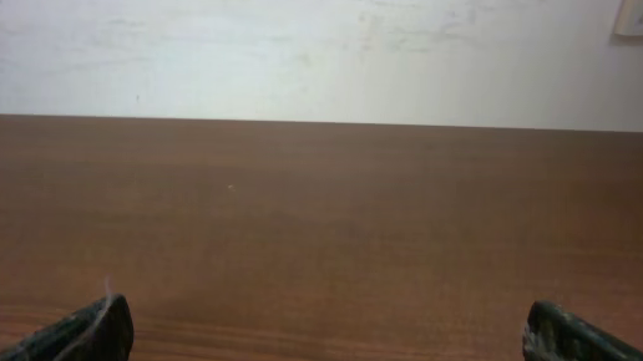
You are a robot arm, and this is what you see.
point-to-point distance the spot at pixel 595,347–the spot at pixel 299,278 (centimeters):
28.5
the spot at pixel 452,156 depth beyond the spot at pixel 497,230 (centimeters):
13.4
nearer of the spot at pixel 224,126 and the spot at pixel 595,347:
spot at pixel 595,347
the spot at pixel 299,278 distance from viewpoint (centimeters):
34.3
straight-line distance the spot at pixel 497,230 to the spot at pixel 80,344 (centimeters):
38.8
